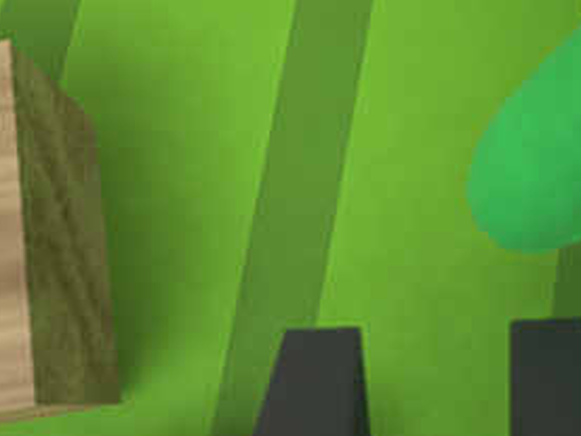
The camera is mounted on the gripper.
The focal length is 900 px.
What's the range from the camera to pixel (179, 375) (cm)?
12.5 centimetres.
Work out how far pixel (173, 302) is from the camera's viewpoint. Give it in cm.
12.7 centimetres.
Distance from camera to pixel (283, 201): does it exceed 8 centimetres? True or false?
True.
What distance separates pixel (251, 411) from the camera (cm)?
12.3 centimetres.
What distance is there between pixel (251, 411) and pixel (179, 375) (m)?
0.011 metres.
